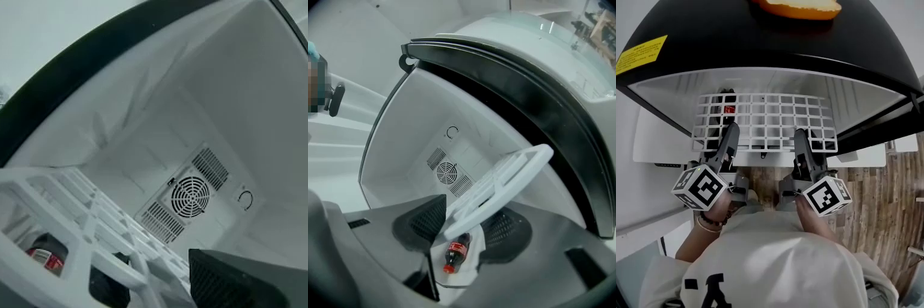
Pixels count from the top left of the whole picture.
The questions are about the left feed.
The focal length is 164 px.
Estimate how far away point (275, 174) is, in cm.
27.1
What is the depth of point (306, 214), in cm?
25.3
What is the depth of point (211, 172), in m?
0.310
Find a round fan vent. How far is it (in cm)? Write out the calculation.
Pixel: (188, 197)
Edge pixels: (189, 175), (189, 217)
Size in pixels = 217 - 175 = 42 px
Physical size ≈ 8.2 cm
Distance from the camera = focal length * physical size / size in pixels = 164 * 8.2 / 42 = 32.0 cm
